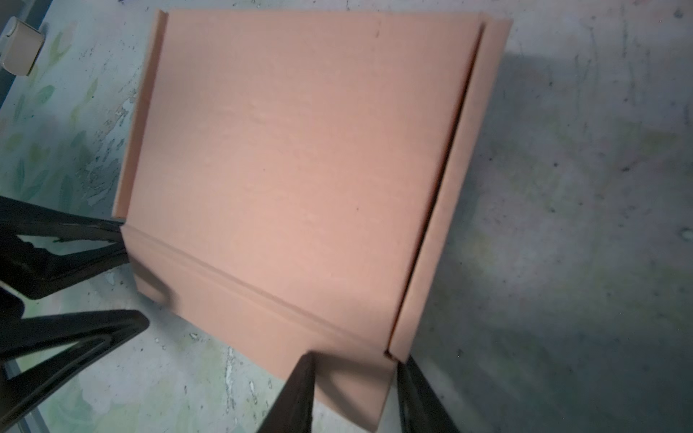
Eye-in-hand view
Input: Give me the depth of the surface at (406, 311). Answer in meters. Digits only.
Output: 0.077
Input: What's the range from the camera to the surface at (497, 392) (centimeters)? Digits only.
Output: 10.1
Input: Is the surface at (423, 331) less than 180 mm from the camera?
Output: Yes
